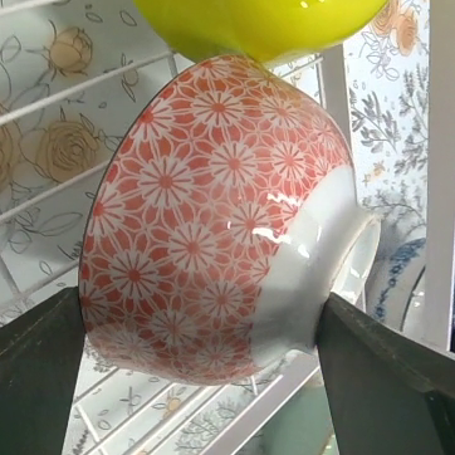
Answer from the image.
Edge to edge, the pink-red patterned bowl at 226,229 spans 67 mm.
